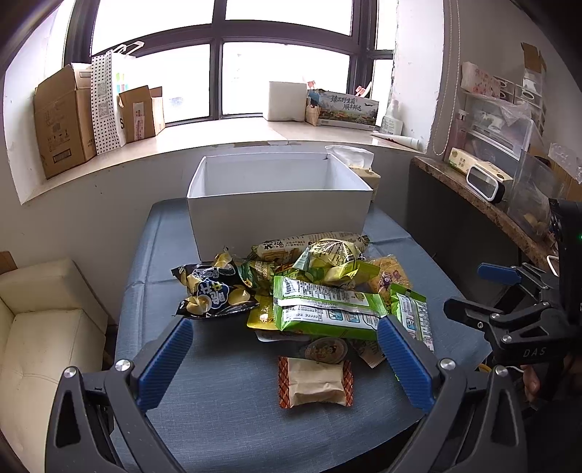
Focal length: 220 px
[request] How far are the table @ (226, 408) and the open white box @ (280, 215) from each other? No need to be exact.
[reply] 27 cm.
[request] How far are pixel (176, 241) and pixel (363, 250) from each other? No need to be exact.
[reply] 34 cm.
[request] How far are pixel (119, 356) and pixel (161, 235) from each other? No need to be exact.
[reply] 26 cm.
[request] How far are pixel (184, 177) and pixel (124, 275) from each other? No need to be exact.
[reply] 42 cm.
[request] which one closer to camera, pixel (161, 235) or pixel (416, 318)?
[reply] Pixel (416, 318).
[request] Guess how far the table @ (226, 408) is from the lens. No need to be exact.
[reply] 19 cm.
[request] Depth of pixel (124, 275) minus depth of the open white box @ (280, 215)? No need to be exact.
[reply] 29 cm.
